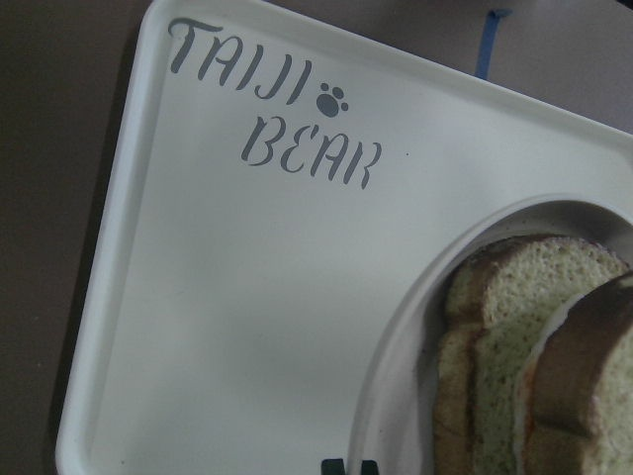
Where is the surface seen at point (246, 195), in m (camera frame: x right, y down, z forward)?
(-0.040, -0.026, 0.264)

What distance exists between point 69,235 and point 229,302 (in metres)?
0.089

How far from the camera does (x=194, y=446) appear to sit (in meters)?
0.245

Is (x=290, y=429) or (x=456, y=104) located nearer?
(x=290, y=429)

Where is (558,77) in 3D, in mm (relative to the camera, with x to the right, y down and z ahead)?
(186, -125, 353)

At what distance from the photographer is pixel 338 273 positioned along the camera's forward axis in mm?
283

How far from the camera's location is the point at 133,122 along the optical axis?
0.241m

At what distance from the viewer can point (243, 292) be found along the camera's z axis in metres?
0.261

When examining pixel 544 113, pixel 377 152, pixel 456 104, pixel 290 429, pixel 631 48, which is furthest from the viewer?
pixel 631 48

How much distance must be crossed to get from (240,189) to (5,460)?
0.582 feet

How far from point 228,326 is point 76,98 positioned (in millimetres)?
143

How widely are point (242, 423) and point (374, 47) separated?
23.9 cm

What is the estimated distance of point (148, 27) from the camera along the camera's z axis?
24.3 centimetres

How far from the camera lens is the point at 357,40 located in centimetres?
28.7

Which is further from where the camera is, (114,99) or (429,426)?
(114,99)

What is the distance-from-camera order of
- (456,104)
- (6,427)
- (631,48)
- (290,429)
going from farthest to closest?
(631,48), (456,104), (290,429), (6,427)

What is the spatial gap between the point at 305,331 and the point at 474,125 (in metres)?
0.185

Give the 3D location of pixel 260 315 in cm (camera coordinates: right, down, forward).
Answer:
(-3.2, 4.3, 26.3)

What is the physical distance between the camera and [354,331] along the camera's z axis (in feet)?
0.930

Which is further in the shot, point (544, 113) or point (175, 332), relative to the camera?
point (544, 113)

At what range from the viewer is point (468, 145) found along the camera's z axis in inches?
12.60

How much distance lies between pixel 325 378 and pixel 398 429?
0.109 m

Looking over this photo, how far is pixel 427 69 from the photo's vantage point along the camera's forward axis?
305 mm
